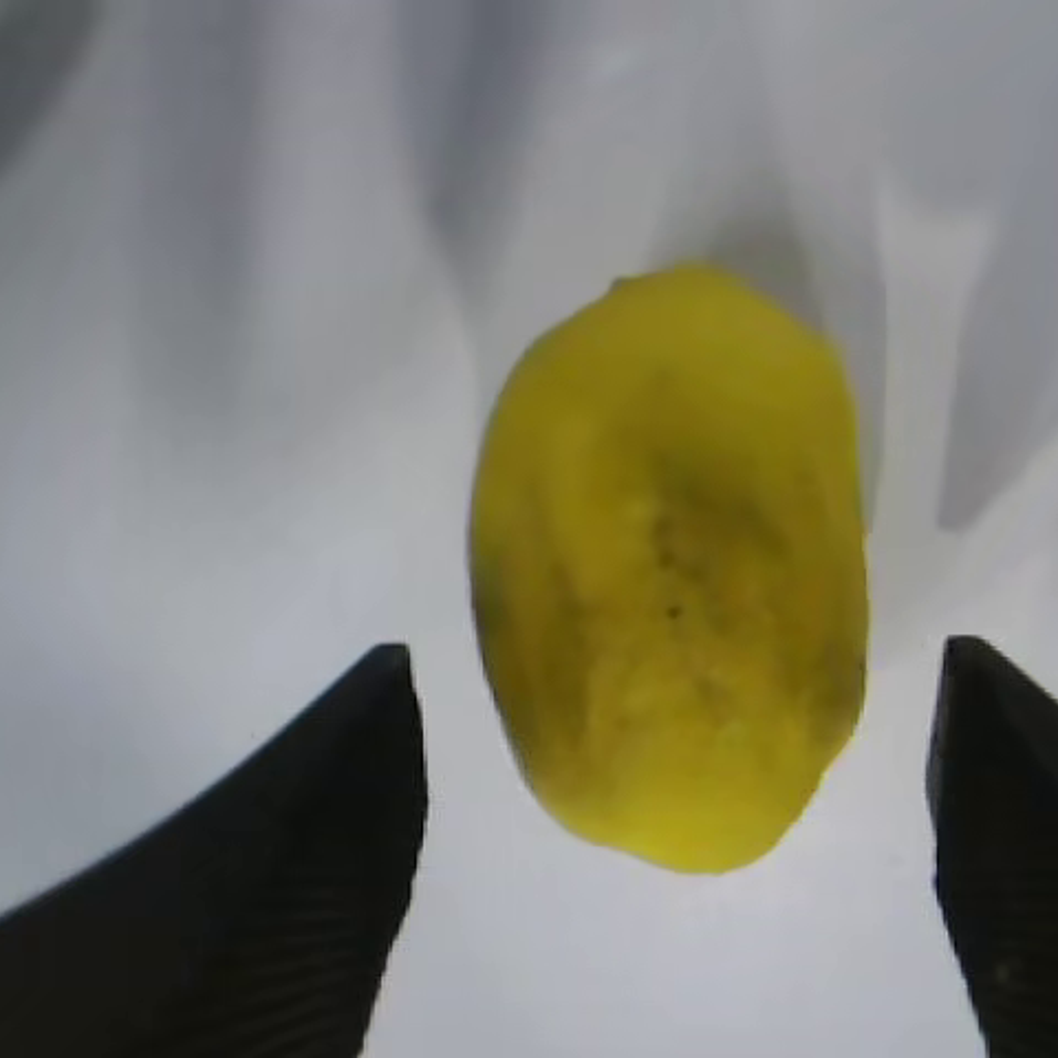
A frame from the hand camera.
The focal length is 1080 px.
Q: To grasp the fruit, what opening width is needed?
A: Somewhere near 44 mm.
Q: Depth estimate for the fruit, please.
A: About 109 mm.
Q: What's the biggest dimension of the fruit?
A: Approximately 69 mm.
